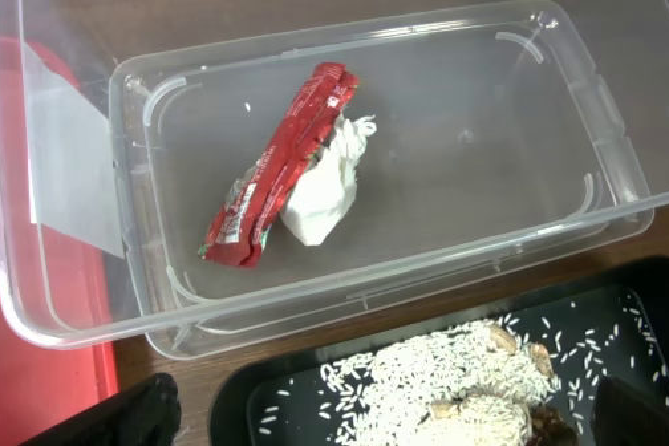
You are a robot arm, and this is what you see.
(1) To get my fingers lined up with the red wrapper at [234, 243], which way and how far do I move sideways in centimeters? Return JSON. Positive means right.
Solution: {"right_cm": -7.4}
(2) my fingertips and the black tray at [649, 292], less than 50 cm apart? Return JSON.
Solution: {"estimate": true}
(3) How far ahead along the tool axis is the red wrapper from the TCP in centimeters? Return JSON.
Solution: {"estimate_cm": 11.6}
